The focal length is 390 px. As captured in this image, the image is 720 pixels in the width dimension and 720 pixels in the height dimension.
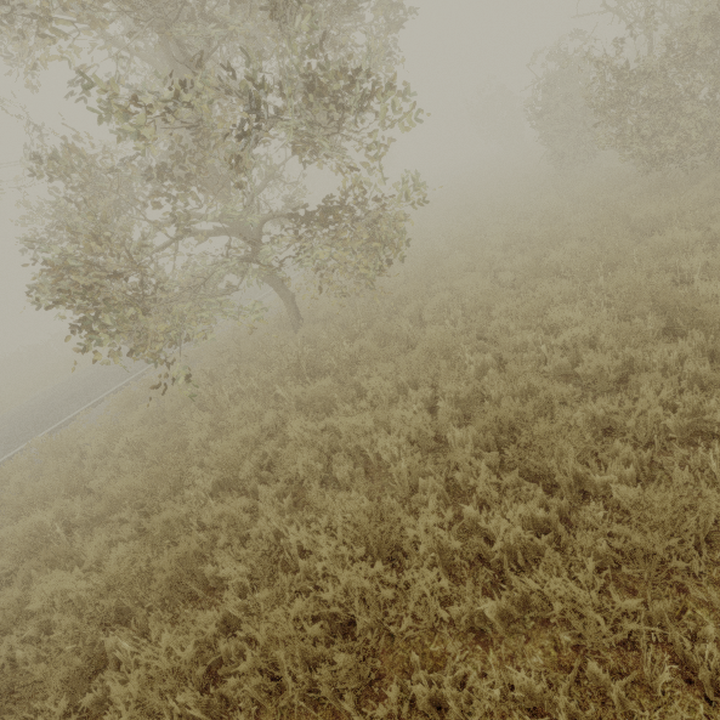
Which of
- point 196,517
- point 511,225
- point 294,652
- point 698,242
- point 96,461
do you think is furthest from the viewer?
point 511,225

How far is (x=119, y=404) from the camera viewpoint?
9973mm

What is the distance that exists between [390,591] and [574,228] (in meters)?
9.63

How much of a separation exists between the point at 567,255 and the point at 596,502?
6.17m

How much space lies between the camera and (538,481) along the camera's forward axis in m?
4.12

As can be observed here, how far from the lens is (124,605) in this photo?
4343mm

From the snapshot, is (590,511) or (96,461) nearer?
(590,511)

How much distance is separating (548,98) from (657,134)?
7926 mm

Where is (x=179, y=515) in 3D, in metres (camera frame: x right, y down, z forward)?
(-2.37, 2.03, 4.99)

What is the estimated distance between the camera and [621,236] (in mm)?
8282

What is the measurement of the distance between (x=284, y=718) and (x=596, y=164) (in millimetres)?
20085

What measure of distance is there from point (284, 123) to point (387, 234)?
9.12 ft

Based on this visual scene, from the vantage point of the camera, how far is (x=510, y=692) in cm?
256

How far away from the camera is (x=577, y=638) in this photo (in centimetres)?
283

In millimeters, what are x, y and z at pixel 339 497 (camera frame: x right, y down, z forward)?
(-250, 1609, 4531)

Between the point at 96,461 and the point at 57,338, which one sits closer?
the point at 96,461

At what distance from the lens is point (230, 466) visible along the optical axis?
558cm

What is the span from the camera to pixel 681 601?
282 cm

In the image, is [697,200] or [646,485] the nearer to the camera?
[646,485]

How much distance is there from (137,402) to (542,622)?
1111cm

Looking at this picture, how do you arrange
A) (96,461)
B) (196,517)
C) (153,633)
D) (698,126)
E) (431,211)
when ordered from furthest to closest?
(431,211)
(698,126)
(96,461)
(196,517)
(153,633)

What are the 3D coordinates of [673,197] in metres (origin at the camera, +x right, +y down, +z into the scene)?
(6.32, -3.29, 8.10)

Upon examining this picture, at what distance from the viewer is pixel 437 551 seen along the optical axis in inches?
139
